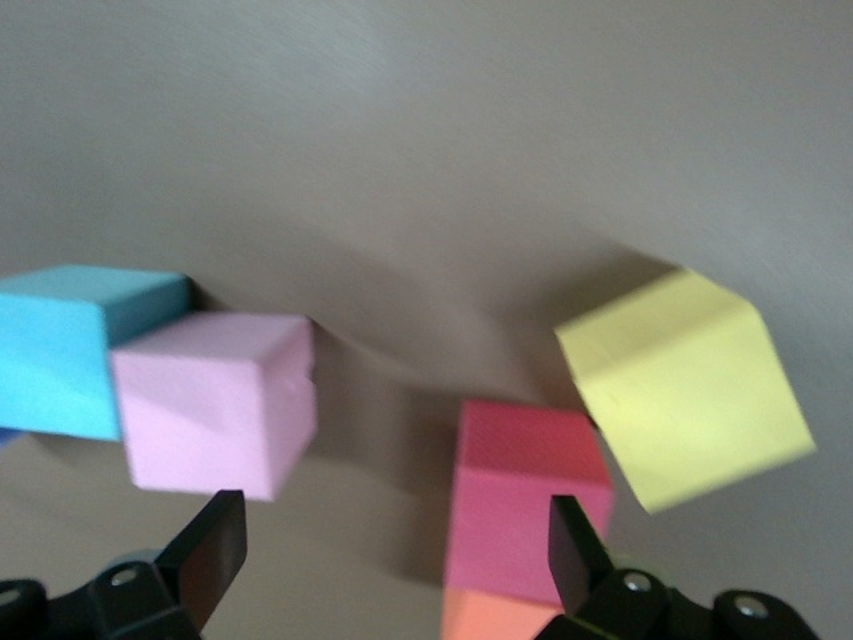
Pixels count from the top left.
<question>If a tracker's offset is estimated x minus true x (rightward positive), and it put the estimate on the light blue block at pixel (63, 314) when the truth was the pink block at pixel (217, 406), is the offset negative or positive?</question>
<answer>negative</answer>
<question>After a quarter turn to the right, which edge would the light blue block at pixel (63, 314) be closer to, the top or bottom?</question>
<answer>top</answer>
<question>Which way does the pink block at pixel (217, 406) travel if it's shoved outward, away from the photo's middle, left or right?</question>
<answer>left</answer>
